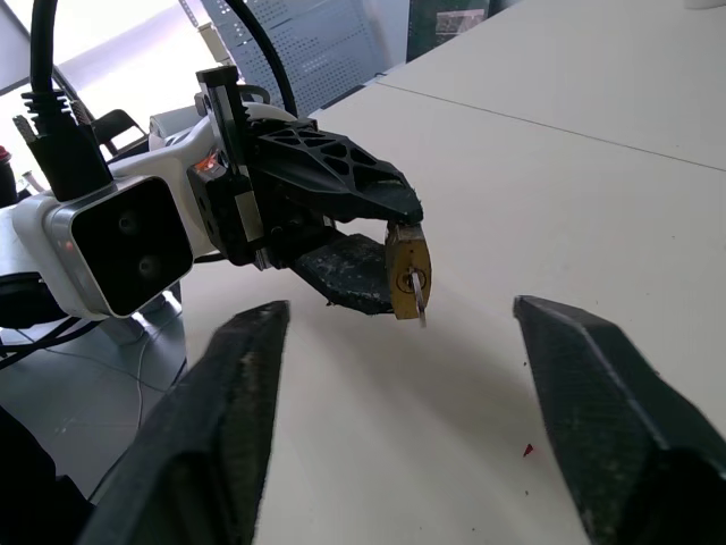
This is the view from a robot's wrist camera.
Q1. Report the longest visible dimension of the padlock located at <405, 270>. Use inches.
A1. 1.0

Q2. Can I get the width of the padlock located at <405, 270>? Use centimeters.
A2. 1.1

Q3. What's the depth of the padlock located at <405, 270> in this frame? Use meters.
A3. 0.119

